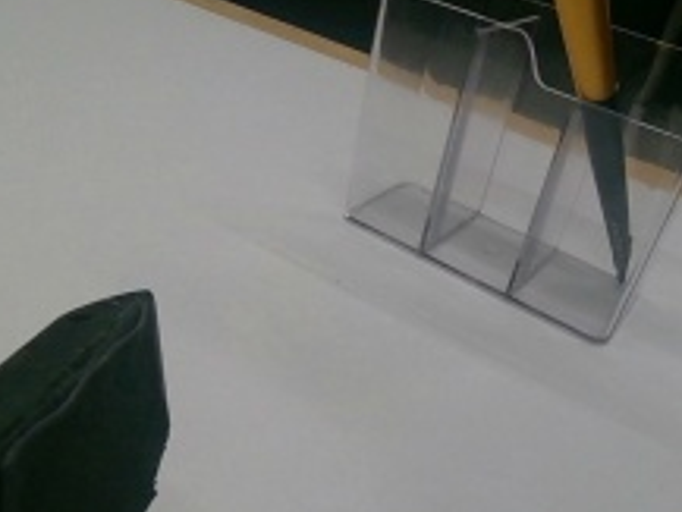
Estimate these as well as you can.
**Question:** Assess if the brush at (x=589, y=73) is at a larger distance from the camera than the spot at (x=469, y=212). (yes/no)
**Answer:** No.

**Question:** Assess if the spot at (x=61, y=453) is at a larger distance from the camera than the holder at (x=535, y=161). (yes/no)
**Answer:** No.

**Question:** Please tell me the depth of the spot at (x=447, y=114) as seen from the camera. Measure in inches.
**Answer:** 10 in.

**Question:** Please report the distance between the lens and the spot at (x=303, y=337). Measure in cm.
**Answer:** 24 cm.

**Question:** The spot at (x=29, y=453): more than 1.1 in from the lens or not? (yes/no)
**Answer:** Yes.

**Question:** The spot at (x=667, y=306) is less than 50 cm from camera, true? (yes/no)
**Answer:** Yes.

